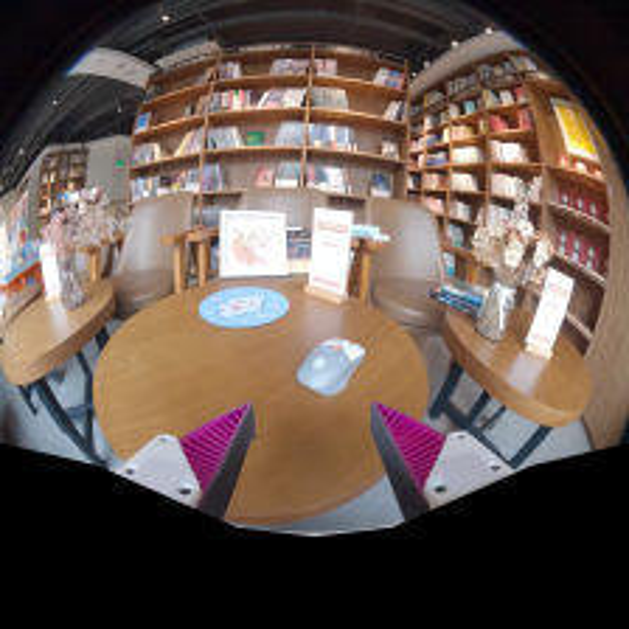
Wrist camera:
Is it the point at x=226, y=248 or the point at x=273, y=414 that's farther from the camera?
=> point at x=226, y=248
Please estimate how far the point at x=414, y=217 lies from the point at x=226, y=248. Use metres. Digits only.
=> 0.965
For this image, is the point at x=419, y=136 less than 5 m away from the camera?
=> yes
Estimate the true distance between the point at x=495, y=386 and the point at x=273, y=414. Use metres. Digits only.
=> 0.405
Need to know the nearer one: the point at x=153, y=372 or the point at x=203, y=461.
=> point at x=203, y=461
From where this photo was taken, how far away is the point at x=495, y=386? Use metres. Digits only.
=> 0.359
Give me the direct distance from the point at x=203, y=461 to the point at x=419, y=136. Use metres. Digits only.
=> 4.670
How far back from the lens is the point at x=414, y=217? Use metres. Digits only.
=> 1.181
